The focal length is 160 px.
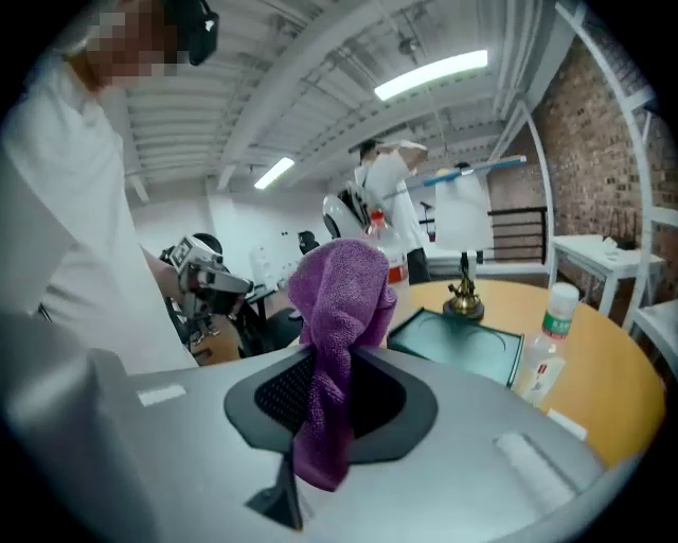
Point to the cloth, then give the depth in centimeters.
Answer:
(337, 317), 9.4 centimeters

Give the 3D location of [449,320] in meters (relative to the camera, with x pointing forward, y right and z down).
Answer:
(0.330, 0.267, 0.129)

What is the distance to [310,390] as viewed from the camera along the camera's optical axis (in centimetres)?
8.9

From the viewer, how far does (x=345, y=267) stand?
10.2 centimetres

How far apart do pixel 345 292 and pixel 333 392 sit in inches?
2.52

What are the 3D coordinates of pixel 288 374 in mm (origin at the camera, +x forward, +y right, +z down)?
(69, -25, 54)

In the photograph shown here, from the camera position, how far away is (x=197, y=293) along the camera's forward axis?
0.23 m

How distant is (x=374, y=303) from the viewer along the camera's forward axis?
100 mm

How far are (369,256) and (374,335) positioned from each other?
0.06m

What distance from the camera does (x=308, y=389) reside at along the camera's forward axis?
0.09 meters

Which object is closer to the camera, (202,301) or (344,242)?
(344,242)

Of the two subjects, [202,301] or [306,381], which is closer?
[306,381]

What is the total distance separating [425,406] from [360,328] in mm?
59

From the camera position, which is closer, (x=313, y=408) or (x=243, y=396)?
(x=243, y=396)

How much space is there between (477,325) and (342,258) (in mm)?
374

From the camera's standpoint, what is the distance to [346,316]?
0.10m

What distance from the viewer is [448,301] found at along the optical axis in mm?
392

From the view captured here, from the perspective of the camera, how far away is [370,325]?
4.19 inches
